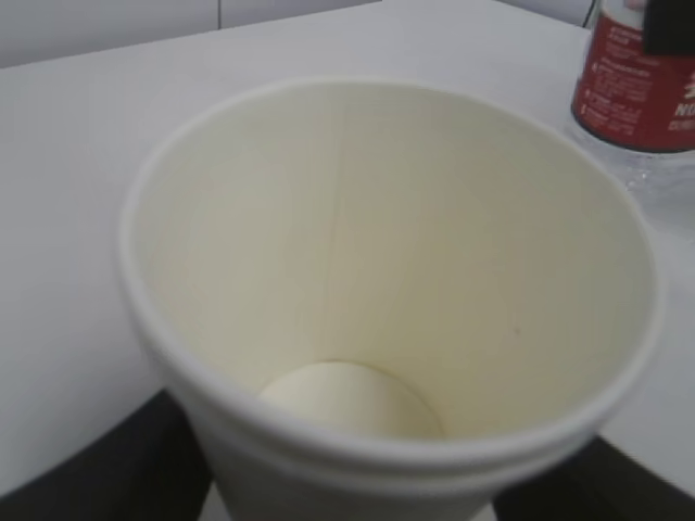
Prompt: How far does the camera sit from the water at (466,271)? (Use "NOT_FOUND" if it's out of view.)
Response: NOT_FOUND

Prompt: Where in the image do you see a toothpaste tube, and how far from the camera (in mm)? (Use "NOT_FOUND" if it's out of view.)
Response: NOT_FOUND

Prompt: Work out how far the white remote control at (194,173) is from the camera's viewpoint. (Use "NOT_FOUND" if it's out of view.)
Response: NOT_FOUND

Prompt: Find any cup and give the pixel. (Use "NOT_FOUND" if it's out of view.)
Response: (391,294)

